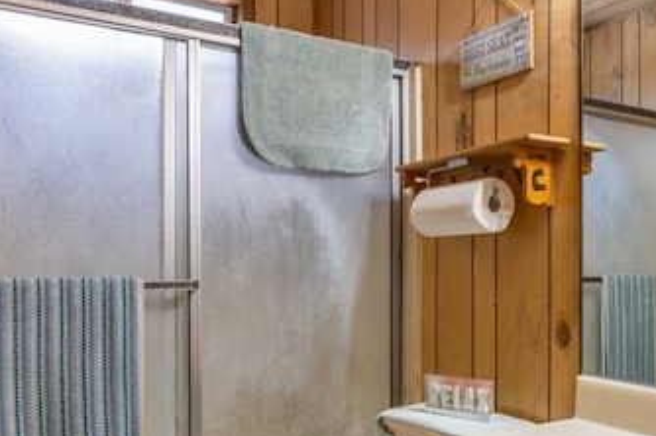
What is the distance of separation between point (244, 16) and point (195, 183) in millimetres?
1223

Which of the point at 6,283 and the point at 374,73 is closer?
the point at 6,283

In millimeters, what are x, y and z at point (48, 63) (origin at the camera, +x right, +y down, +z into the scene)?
(-718, -391, 1812)

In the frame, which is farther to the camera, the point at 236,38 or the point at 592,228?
the point at 236,38

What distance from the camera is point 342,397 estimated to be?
2093 millimetres

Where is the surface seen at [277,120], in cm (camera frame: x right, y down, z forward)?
(-15, -29, 205)

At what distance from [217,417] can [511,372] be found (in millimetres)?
878

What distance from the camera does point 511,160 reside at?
1.71m

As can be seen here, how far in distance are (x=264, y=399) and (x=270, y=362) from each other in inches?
4.6

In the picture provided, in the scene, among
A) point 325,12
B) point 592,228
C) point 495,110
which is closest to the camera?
point 592,228

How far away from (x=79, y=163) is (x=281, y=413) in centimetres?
93

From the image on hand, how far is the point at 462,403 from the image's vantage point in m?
1.82

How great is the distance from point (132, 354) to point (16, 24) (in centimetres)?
89

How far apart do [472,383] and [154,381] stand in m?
0.91

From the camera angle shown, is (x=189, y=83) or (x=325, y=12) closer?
(x=189, y=83)

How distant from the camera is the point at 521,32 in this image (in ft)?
5.93

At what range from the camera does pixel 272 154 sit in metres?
2.03

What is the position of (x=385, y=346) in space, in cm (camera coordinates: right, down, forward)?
(20, 45, 218)

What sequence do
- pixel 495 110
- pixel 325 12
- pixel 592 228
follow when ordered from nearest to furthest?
pixel 592 228 < pixel 495 110 < pixel 325 12

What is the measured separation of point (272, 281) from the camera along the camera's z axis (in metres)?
2.02

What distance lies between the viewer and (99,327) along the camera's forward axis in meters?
1.74

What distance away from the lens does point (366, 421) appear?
83.4 inches

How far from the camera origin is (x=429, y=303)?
215 centimetres
